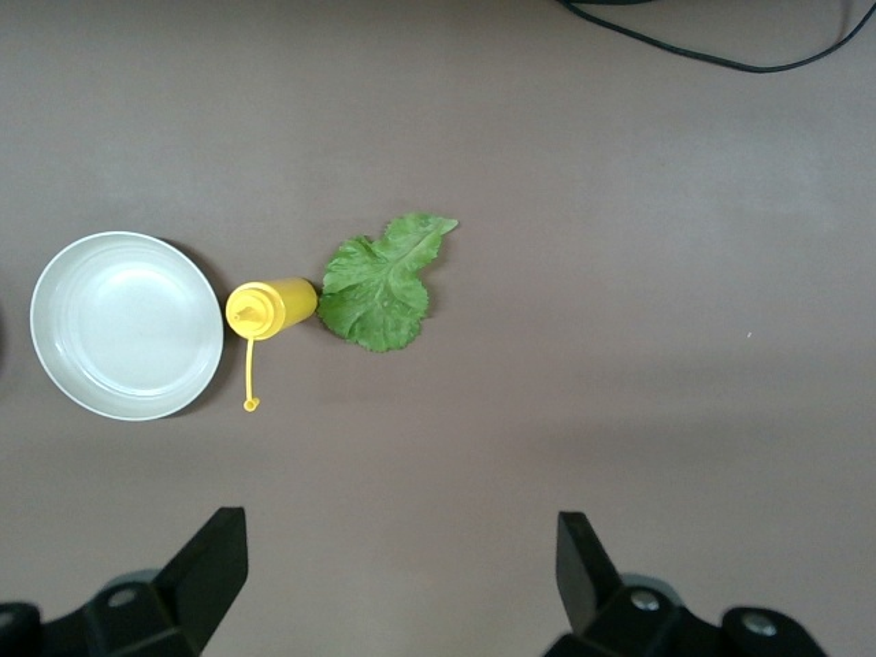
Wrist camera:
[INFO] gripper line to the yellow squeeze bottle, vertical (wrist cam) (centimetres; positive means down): -4.7
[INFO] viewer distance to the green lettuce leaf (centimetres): 55.2
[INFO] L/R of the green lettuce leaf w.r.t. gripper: left
